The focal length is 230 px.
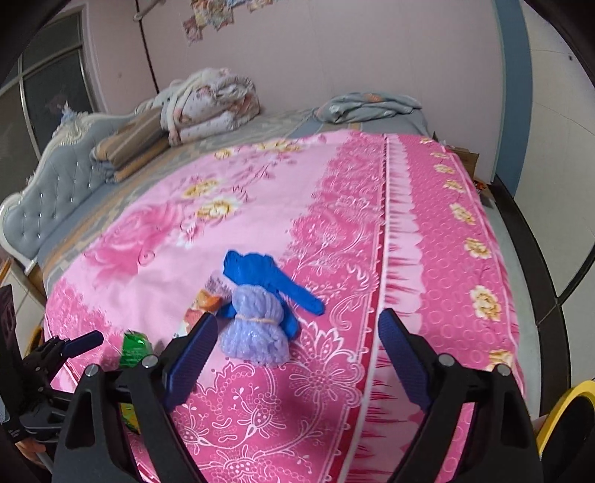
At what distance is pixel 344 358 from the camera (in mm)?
183

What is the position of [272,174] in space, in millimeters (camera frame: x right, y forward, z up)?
(-58, 495, 179)

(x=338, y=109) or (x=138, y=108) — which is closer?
(x=338, y=109)

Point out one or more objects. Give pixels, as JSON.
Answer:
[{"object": "headboard", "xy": [48, 193]}]

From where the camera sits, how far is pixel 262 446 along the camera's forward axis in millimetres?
130

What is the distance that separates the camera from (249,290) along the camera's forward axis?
0.183 m

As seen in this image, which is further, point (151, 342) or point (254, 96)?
point (254, 96)

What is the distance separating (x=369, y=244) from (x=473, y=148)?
156.5 cm

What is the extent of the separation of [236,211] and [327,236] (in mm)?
185

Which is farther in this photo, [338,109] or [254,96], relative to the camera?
[254,96]

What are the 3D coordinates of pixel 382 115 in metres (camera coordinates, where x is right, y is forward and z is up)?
(0.419, 0.932, 0.682)

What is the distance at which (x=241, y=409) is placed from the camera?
0.515ft

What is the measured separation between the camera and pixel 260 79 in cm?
136.7

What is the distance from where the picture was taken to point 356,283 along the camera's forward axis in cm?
24.8

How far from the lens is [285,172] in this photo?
0.487 meters

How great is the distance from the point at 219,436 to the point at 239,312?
0.374 feet

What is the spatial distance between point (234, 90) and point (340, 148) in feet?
3.768

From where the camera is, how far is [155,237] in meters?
0.402
